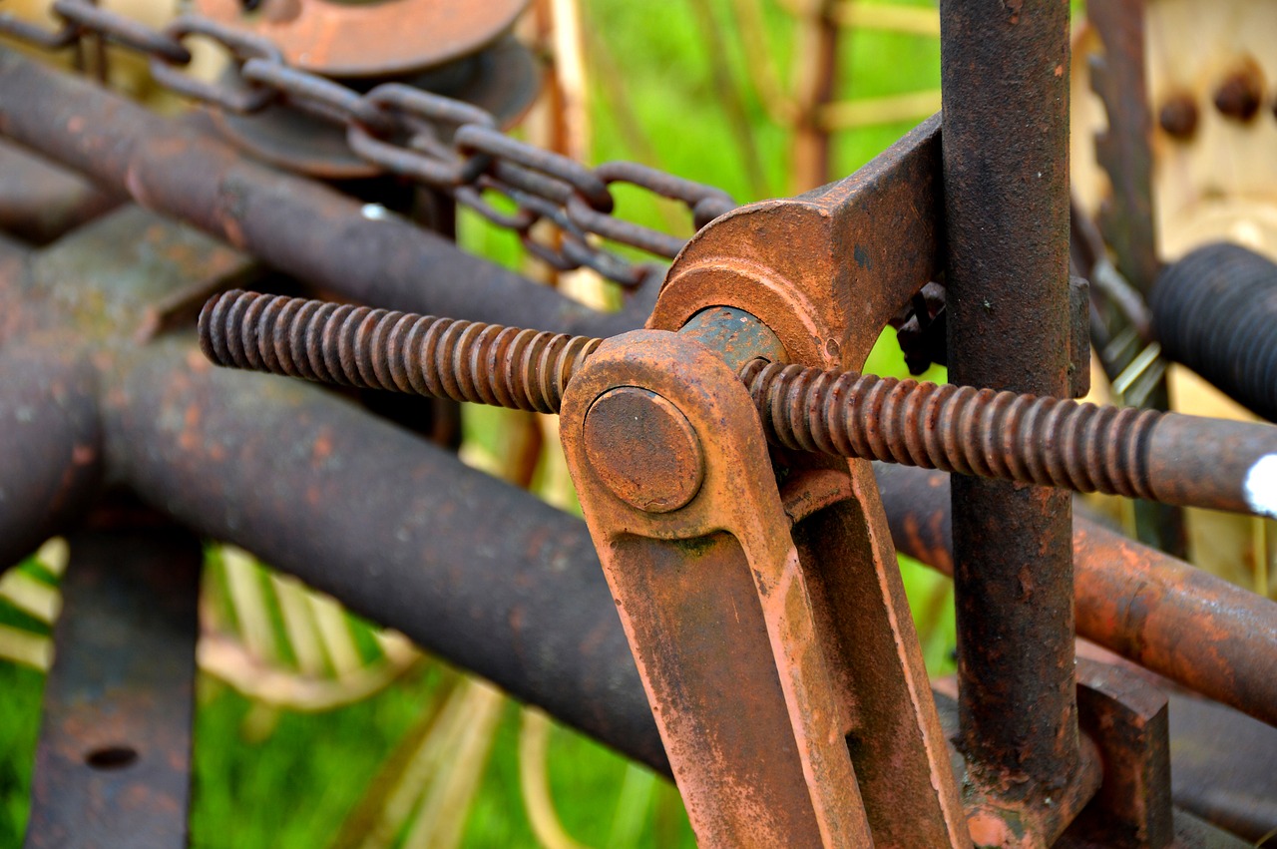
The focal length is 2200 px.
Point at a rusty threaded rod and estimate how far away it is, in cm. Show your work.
Pixel: (391, 351)
Endpoints: (200, 324), (579, 366)
Span in pixels = √((579 - 200)² + (366 - 324)²) = 381 px
Actual span ≈ 11.1 cm
Depth = focal length × actual span / span in pixels = 2200 × 11.1 / 381 = 64.1 cm
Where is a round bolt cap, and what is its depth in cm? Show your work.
Pixel: (643, 450)
Endpoints: (599, 396), (687, 502)
Span in pixels = √((687 - 599)² + (502 - 396)²) = 138 px
Actual span ≈ 3.7 cm
Depth = focal length × actual span / span in pixels = 2200 × 3.7 / 138 = 59.0 cm
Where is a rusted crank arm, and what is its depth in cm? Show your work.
Pixel: (710, 595)
Endpoints: (626, 334), (798, 844)
Span in pixels = √((798 - 626)² + (844 - 334)²) = 538 px
Actual span ≈ 15.0 cm
Depth = focal length × actual span / span in pixels = 2200 × 15.0 / 538 = 61.3 cm
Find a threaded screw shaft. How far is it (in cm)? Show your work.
Pixel: (774, 391)
Endpoints: (200, 322), (1272, 452)
Span in pixels = √((1272 - 200)² + (452 - 322)²) = 1080 px
Actual span ≈ 29.0 cm
Depth = focal length × actual span / span in pixels = 2200 × 29.0 / 1080 = 59.1 cm
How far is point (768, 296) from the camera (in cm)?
61.8
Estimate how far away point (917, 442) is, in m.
0.577
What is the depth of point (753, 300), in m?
0.622
